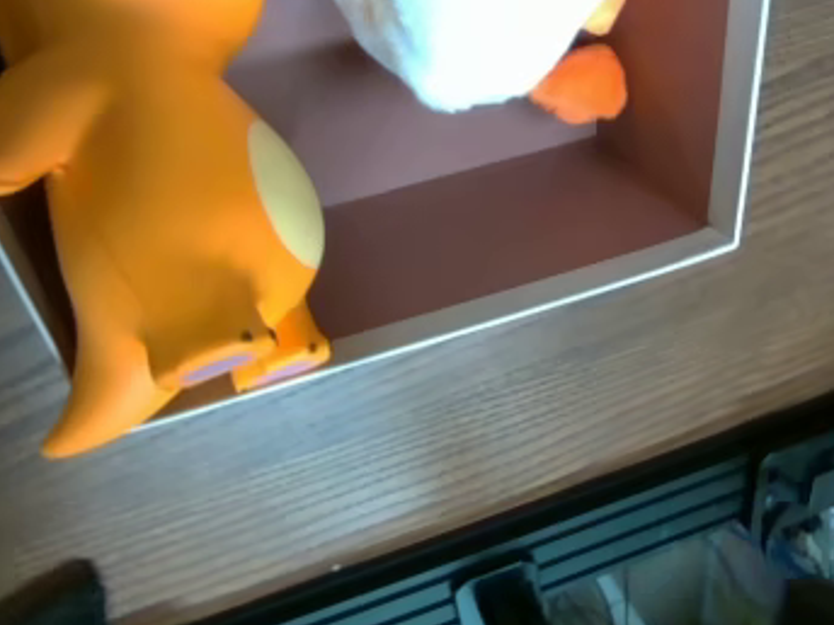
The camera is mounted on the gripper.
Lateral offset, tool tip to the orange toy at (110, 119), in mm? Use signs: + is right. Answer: -70
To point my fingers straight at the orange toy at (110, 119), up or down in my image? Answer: up
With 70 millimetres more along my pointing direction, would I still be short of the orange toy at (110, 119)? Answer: yes
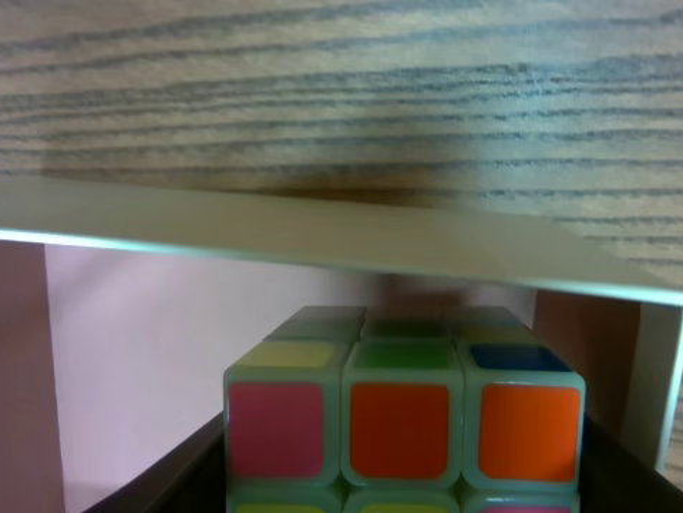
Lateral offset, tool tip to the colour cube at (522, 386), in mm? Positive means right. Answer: 19
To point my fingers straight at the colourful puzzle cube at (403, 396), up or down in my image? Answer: up
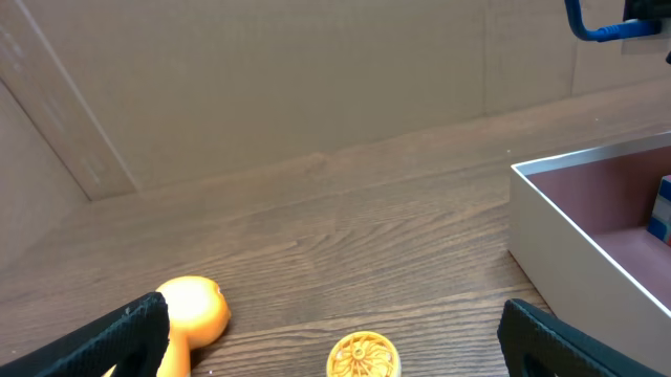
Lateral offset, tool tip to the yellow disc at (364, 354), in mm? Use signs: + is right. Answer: 19
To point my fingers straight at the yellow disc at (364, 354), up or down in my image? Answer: down
